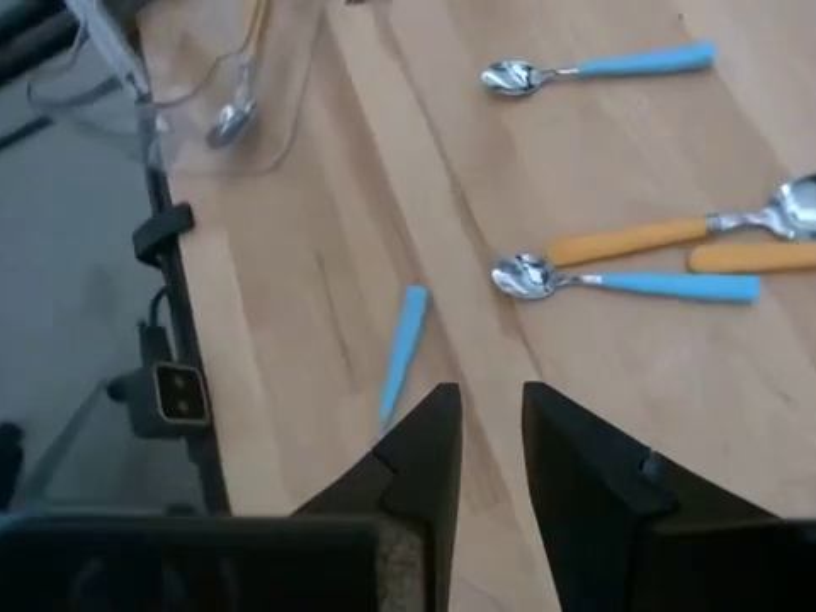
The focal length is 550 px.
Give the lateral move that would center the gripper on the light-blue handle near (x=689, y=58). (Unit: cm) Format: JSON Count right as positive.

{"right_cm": 15.8}

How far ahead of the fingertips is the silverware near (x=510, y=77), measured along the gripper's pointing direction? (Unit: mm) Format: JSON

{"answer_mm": 333}

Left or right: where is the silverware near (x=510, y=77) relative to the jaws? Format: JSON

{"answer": "right"}

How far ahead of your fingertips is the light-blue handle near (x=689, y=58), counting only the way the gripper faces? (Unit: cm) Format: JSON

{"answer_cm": 30.5}

